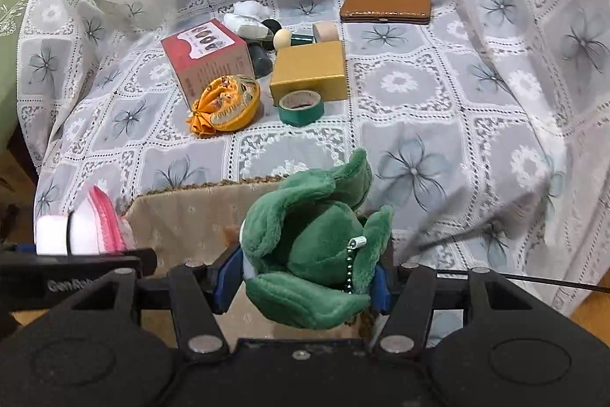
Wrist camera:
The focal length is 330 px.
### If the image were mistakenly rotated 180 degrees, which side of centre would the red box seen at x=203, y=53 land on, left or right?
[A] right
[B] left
[A]

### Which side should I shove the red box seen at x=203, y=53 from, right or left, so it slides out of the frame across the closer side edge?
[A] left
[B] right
[B]

